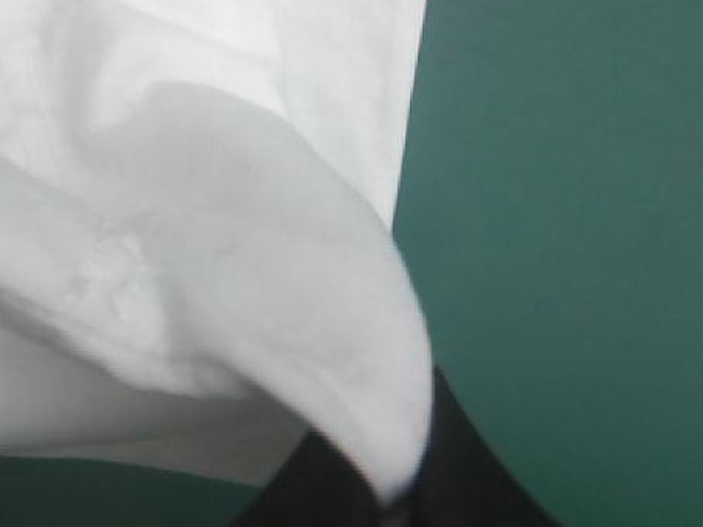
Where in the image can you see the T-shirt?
[169,190]

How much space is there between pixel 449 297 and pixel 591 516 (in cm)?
9.8

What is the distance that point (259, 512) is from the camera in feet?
0.26

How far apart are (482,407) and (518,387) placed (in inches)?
0.58

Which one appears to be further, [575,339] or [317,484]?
[575,339]

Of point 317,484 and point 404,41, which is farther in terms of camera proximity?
point 404,41

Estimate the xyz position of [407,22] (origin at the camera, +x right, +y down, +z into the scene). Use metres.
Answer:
(0.018, -0.079, 0.247)

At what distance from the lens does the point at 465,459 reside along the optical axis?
0.297 feet

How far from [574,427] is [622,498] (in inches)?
1.30

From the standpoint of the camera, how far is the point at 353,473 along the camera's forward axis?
3.46 inches

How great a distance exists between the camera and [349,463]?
9.0 centimetres

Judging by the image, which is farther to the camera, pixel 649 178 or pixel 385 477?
pixel 649 178

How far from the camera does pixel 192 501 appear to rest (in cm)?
27.1

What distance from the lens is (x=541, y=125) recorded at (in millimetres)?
262

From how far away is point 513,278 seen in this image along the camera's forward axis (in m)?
0.27

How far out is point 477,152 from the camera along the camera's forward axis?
0.857 feet

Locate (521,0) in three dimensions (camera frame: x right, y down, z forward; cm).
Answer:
(5.7, -8.9, 25.5)

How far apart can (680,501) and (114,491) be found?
201 millimetres
